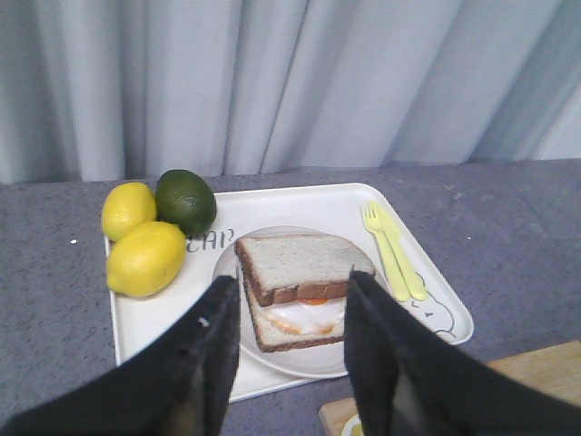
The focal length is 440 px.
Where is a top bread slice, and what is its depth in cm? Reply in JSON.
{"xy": [287, 268], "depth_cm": 45.1}
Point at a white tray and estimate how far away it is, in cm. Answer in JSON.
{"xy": [329, 208], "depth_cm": 61.5}
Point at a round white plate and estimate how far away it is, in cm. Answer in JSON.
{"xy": [315, 362], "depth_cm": 43.9}
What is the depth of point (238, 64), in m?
0.540
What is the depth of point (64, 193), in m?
0.542
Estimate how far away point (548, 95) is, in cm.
76.3
